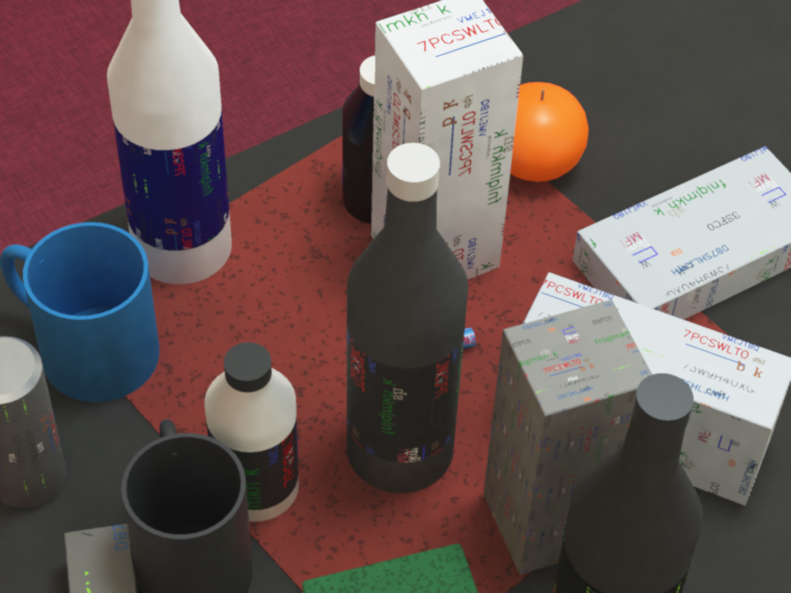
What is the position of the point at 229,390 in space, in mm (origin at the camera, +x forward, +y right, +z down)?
(1141, -105, 60)

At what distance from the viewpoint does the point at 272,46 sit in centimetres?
254.6

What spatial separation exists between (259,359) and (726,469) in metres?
0.334

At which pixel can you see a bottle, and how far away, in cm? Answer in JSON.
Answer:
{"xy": [636, 504], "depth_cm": 98.6}

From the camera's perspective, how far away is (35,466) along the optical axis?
47.09 inches

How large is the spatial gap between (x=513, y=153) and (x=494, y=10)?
4.129ft

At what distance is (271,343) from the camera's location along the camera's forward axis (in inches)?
52.06

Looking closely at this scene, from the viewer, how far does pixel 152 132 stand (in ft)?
4.008

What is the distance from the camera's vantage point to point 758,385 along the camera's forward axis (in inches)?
46.89

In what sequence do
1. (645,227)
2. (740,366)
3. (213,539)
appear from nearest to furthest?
1. (213,539)
2. (740,366)
3. (645,227)

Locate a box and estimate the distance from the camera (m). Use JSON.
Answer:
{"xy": [451, 112], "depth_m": 1.202}

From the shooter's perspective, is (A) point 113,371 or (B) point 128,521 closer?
(B) point 128,521

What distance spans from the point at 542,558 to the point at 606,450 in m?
0.122

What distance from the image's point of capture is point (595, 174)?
1.434 meters

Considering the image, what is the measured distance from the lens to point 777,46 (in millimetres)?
1528

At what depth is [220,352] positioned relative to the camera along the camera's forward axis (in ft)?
4.319

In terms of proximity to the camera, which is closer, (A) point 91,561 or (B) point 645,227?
(A) point 91,561

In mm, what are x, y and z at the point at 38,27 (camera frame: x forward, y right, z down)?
(2558, -508, -383)

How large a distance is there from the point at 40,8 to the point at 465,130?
1.499 metres
